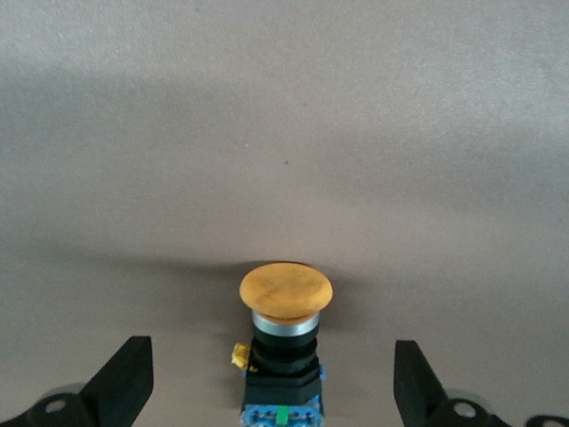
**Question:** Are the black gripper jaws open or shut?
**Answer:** They are open

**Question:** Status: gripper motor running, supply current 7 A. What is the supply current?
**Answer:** The supply current is 7 A.

**Question:** What is the Euclidean distance between the button seen at (283, 362) and the surface at (421, 214)?
**Answer:** The distance is about 3.5 in.

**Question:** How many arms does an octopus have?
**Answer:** Eight arms

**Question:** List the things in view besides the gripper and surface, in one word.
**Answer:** Button

**Question:** How far back from the lens is the button seen at (283, 362)?
**Answer:** Roughly 6.9 in.

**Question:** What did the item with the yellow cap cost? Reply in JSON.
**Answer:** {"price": null, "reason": "can't tell from the photo"}

